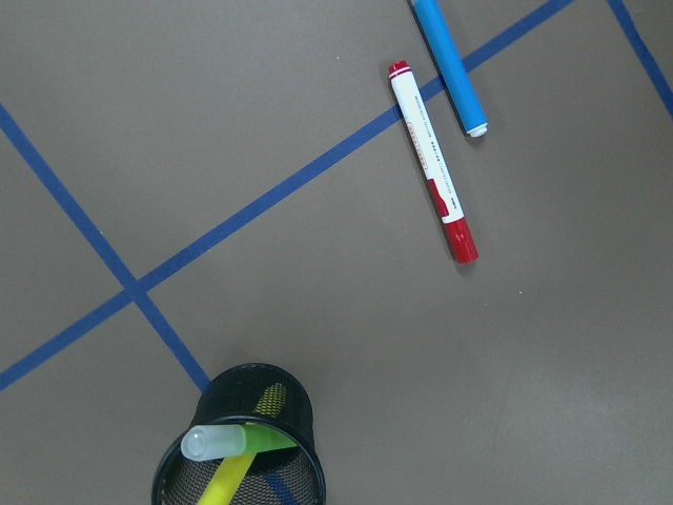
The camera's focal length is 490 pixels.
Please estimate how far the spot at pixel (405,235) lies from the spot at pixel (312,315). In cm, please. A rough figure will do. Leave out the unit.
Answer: 9
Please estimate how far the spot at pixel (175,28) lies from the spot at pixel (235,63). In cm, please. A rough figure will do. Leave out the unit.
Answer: 4
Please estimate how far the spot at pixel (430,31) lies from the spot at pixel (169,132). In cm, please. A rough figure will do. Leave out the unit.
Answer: 19
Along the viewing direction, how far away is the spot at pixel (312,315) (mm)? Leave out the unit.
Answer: 343
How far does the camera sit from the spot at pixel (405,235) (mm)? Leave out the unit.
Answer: 344
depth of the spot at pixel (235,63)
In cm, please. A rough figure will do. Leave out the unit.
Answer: 32
